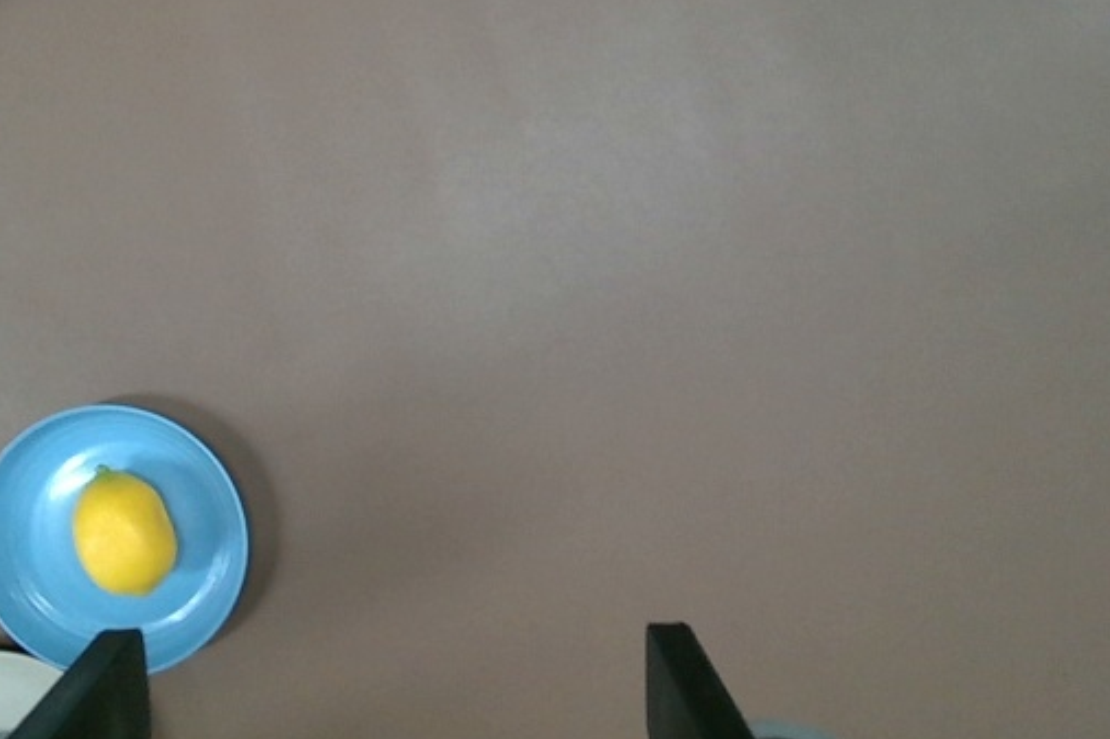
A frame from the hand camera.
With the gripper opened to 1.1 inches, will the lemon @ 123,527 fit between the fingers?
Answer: No
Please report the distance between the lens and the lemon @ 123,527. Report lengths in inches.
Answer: 22.2
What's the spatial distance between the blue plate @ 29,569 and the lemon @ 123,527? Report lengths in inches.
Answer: 4.6
